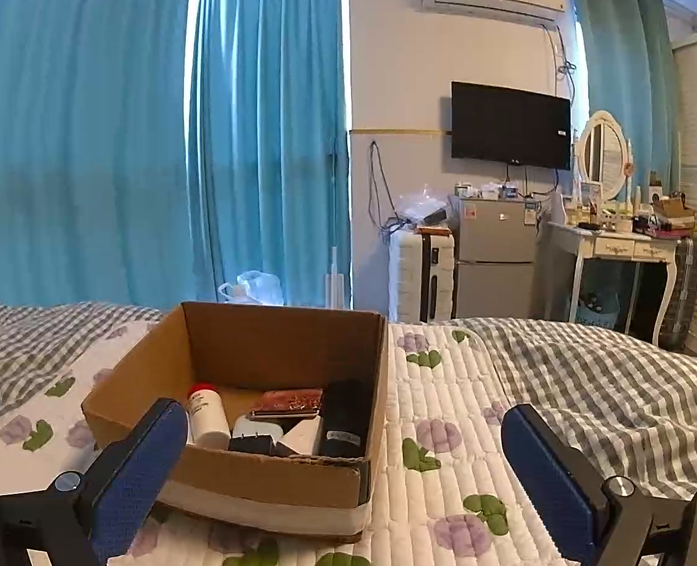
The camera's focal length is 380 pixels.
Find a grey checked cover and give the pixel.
(622, 390)
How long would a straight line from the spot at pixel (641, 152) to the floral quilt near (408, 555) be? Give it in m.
2.54 m
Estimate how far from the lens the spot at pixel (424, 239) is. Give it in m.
1.69 m
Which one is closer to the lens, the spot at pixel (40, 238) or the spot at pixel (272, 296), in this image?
The spot at pixel (40, 238)
